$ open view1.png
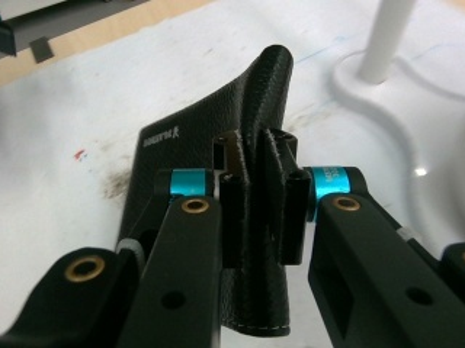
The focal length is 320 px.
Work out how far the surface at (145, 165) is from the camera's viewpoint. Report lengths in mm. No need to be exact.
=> 180mm
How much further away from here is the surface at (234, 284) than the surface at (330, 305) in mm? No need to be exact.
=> 30mm
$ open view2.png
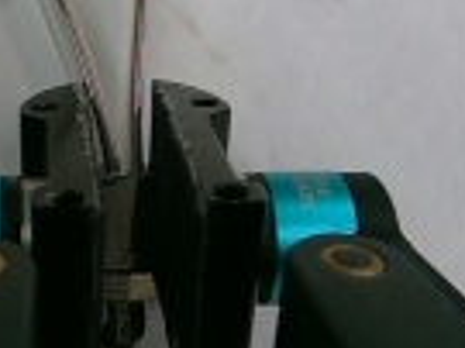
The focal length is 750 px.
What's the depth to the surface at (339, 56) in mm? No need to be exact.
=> 126mm
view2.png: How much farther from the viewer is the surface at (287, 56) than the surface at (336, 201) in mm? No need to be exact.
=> 36mm
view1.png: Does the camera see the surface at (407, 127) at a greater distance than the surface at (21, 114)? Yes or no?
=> no
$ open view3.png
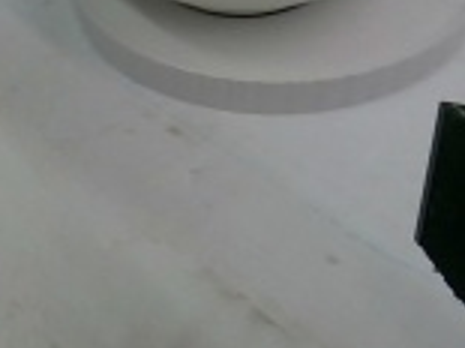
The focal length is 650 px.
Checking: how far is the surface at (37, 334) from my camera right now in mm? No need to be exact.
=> 177mm
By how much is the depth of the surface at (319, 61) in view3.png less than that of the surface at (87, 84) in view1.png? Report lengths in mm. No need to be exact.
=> 59mm
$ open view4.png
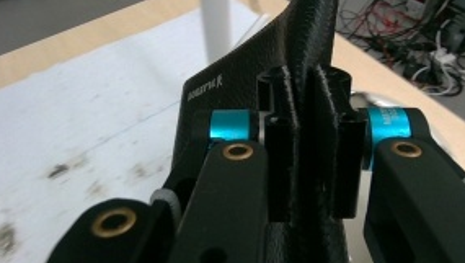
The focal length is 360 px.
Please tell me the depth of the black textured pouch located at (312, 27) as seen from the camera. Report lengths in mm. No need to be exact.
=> 135mm
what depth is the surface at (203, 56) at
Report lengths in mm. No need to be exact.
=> 417mm
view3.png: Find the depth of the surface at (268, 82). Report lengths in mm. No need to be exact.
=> 223mm
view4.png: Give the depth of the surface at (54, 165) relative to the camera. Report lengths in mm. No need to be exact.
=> 338mm
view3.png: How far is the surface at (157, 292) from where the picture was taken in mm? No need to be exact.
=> 187mm
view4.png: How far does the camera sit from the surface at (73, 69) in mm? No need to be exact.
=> 417mm
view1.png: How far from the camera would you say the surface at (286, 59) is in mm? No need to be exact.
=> 165mm
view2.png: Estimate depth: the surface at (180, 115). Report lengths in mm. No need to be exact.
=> 95mm
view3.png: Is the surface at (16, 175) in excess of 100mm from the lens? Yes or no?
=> yes
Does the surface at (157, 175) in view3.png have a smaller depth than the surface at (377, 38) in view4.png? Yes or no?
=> yes
